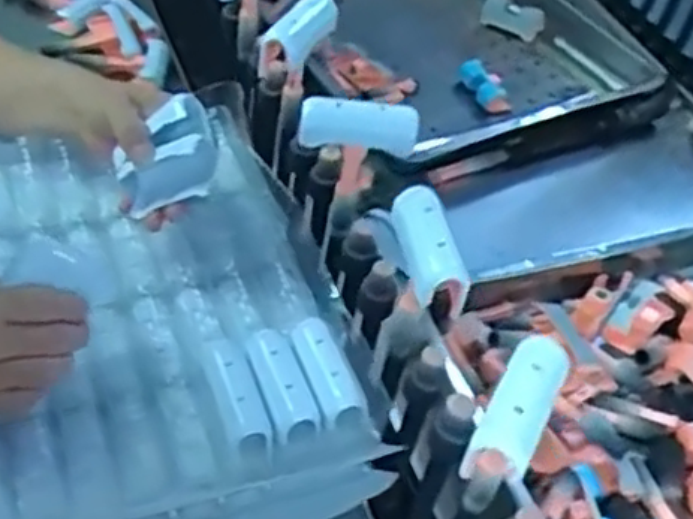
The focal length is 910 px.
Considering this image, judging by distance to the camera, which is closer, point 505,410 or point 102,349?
point 505,410

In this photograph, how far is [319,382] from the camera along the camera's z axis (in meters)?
0.578

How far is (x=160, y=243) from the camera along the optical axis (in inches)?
26.04

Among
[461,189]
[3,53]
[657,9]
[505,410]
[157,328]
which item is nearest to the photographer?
[505,410]

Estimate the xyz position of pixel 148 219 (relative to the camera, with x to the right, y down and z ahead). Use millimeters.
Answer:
(-143, -29, 652)

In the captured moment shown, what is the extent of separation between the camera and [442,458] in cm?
58.1

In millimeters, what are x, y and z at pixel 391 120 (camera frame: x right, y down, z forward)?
(29, -91, 595)

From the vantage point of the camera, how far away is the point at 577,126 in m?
1.009

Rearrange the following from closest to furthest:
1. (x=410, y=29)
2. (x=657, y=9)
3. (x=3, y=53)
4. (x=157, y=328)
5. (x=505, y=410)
(x=505, y=410)
(x=157, y=328)
(x=3, y=53)
(x=657, y=9)
(x=410, y=29)

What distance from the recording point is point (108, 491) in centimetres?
54.9

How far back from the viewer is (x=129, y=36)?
100.1cm

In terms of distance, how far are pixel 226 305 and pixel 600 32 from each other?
83.5 centimetres

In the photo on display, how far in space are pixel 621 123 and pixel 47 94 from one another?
0.647 meters

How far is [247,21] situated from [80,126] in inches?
7.60

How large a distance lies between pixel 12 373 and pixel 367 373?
0.247 meters

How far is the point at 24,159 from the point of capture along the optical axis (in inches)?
27.54

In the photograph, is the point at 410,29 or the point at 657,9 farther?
the point at 410,29

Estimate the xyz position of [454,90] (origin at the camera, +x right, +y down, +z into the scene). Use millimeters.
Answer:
(127, -200, 1086)

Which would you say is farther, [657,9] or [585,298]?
[657,9]

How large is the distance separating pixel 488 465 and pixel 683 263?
505 mm

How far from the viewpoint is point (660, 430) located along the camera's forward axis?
768 mm

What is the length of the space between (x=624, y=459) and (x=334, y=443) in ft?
0.879

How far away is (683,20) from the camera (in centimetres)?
113.1
